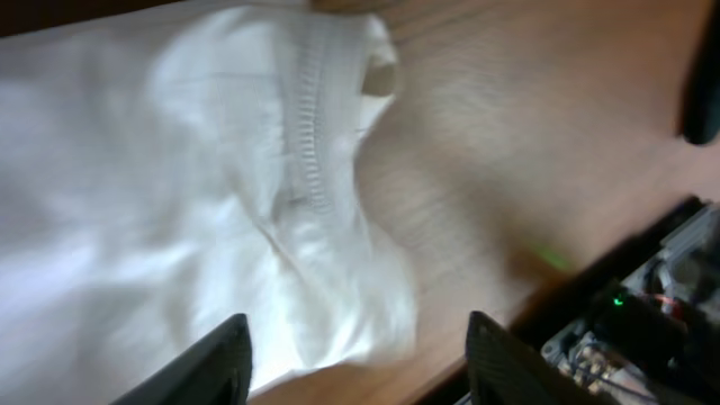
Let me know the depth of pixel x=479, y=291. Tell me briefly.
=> Close to 32.3 cm.
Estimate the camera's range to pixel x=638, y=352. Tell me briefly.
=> 35.1 cm.
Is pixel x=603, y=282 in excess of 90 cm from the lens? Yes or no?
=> no
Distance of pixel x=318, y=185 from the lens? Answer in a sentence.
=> It's 20.8 cm away.
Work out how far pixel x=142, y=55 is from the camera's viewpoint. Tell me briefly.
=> 14.8 cm from the camera.
